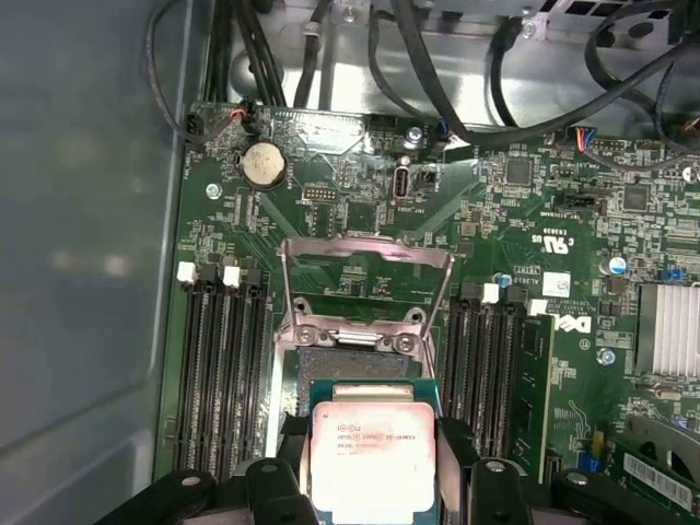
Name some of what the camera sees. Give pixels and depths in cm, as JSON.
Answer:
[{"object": "motherboard", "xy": [329, 197], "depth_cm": 21.0}, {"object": "socket", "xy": [356, 329], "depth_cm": 20.1}, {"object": "cpu", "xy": [374, 453], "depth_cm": 15.1}]

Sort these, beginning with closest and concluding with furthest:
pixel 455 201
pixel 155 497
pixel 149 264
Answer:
pixel 155 497 → pixel 149 264 → pixel 455 201

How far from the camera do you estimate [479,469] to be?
0.356ft

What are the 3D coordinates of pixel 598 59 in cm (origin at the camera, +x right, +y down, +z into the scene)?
(11.7, -9.8, 20.0)

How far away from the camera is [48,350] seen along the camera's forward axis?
0.13 metres

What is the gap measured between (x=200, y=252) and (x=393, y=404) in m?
0.12

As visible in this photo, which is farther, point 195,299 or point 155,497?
point 195,299

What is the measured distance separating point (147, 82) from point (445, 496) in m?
0.19

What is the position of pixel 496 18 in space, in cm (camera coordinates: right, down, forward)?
(7.6, -12.9, 22.1)

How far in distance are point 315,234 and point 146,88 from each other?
0.308ft

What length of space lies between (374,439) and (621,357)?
0.448ft

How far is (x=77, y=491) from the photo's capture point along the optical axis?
150 mm

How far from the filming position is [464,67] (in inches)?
8.87

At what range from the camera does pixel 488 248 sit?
20.9cm

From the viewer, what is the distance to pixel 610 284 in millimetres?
206

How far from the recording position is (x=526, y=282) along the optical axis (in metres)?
0.21

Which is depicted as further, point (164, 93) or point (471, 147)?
point (471, 147)

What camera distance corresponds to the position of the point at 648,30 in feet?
0.73
